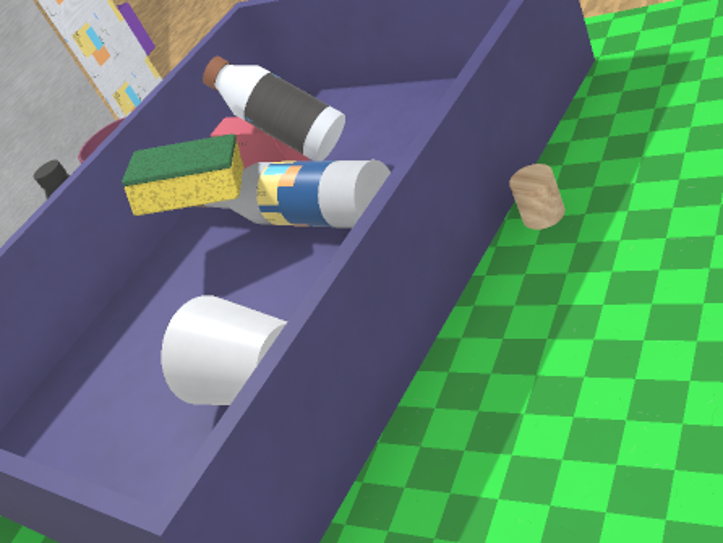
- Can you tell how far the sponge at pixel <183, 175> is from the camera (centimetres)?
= 77.4
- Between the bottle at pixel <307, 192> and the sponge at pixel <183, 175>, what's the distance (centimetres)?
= 11.3
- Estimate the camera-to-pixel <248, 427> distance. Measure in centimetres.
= 49.0
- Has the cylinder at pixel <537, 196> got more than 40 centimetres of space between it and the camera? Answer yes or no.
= yes
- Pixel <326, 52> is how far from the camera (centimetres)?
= 97.5
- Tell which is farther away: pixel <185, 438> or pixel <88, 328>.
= pixel <88, 328>
